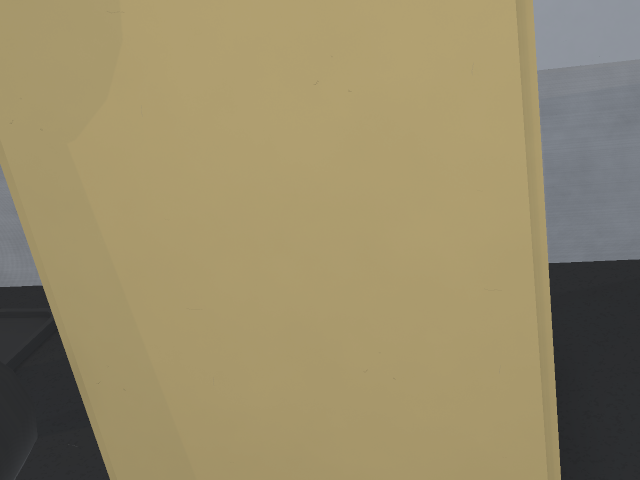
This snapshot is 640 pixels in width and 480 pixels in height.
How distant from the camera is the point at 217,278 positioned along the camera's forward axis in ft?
1.363

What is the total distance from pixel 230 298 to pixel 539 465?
7.47 inches

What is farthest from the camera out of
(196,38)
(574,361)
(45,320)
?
(45,320)

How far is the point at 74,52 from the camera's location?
1.232ft

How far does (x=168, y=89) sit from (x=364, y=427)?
210 millimetres

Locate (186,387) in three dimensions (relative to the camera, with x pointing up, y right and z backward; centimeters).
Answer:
(-8.3, -7.5, -45.0)

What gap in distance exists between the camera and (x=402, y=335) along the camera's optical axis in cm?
41.1

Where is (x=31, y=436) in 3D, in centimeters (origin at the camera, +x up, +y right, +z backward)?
(-11.0, -16.1, -44.5)

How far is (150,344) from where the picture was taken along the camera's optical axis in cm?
44.1

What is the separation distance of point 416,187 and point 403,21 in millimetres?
77

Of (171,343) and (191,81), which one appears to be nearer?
(191,81)

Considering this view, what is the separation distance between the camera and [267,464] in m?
0.464

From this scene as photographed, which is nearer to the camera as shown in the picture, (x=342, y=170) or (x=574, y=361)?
(x=342, y=170)

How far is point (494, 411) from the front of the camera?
421mm

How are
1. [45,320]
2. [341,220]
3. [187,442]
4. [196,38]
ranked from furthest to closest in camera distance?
[45,320] > [187,442] > [341,220] > [196,38]

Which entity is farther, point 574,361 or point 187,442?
point 574,361

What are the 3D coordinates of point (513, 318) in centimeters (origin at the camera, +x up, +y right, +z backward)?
(-3.9, 9.6, -39.6)

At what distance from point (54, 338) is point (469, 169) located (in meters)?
0.547

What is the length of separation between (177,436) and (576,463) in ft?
0.822

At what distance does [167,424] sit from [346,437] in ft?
0.346

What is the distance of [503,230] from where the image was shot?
37.7 centimetres

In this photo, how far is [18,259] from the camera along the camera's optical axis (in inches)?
51.64

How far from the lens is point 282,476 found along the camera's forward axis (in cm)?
46.6
